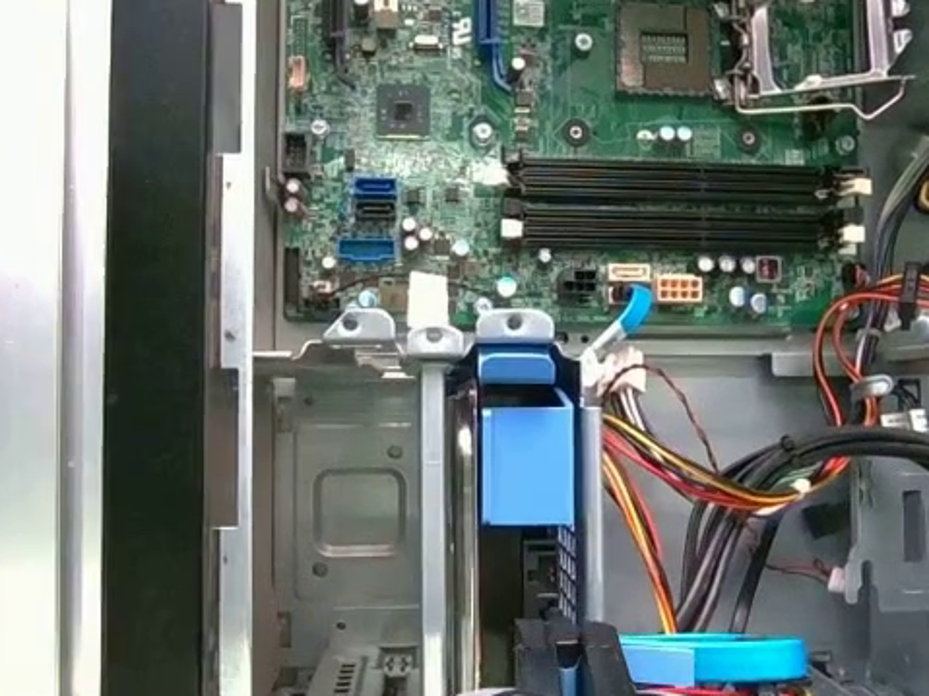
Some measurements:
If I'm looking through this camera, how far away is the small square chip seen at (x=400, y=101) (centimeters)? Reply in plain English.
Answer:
The distance from the camera to the small square chip seen at (x=400, y=101) is 31.4 cm.
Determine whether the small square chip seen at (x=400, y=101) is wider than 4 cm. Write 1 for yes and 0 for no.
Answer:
0
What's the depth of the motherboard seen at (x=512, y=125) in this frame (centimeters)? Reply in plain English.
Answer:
The estimated depth of the motherboard seen at (x=512, y=125) from the camera is 31.9 cm.
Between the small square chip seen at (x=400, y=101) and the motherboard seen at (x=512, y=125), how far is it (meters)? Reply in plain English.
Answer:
The motherboard seen at (x=512, y=125) and the small square chip seen at (x=400, y=101) sit about 0.047 m from each other.
